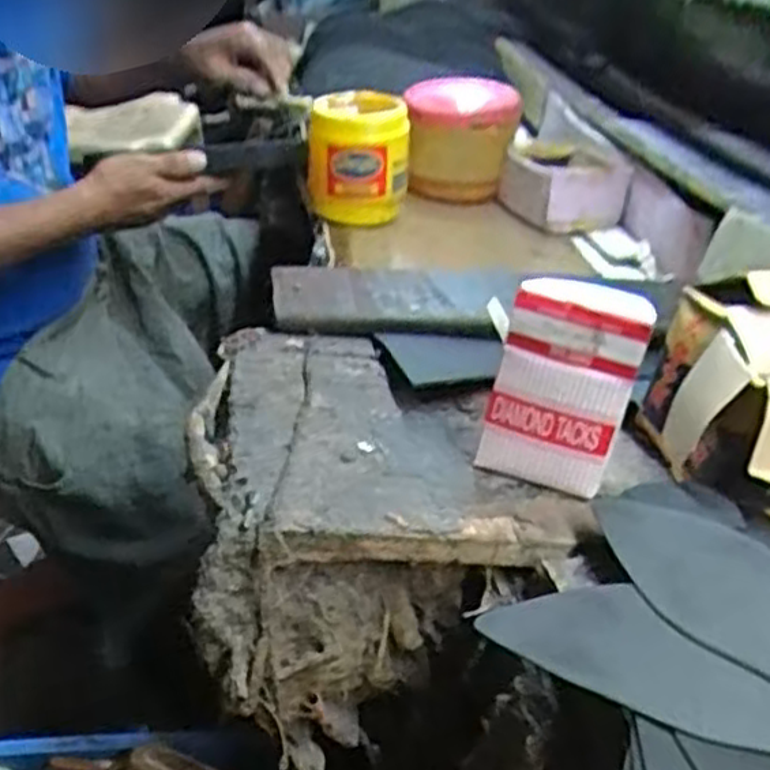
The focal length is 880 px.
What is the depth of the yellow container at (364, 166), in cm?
86.1
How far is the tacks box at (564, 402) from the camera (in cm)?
50.3
